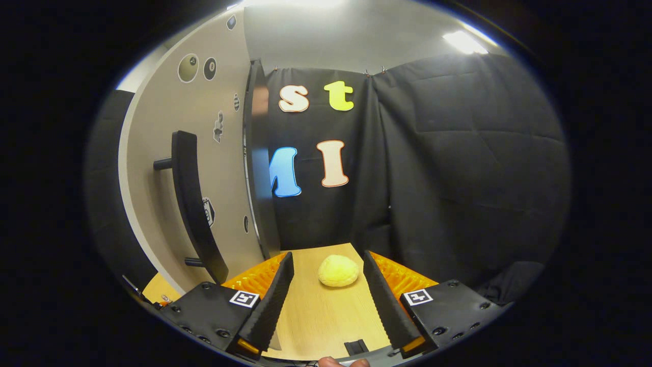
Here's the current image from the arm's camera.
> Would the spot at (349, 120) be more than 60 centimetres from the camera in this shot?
yes
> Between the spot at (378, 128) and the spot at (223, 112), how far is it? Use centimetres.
92
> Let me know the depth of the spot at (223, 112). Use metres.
0.21
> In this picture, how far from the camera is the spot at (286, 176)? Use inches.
33
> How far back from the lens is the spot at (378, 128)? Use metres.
0.93
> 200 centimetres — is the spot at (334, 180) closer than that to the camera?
yes
